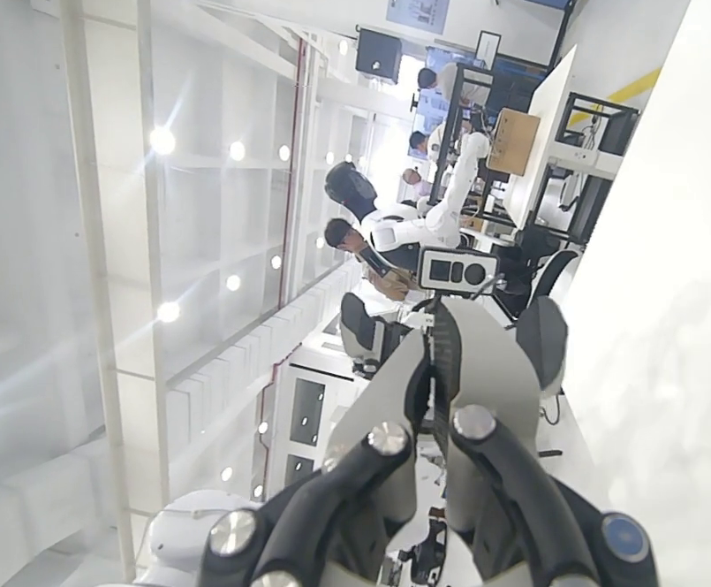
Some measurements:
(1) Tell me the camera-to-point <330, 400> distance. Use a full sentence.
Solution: Point <330, 400> sits 5.53 m from the camera.
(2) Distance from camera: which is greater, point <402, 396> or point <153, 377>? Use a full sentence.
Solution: Checking point <402, 396> against point <153, 377>, the farther from the camera turns out to be point <153, 377>.
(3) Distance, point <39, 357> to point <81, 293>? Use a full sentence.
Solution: The 3D distance between point <39, 357> and point <81, 293> comes to 0.56 m.
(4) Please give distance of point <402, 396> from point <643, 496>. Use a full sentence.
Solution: As the crow flies, point <402, 396> to point <643, 496> is 0.30 m.
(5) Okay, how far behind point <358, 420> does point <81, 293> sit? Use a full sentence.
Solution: The depth of point <81, 293> exceeds that of point <358, 420> by 3.61 m.
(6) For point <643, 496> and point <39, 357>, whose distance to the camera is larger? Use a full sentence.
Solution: Of point <643, 496> and point <39, 357>, the one sitting further away is point <39, 357>.
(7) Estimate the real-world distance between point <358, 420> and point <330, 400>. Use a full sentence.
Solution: Measured in 3D, the distance from point <358, 420> to point <330, 400> is 5.64 m.
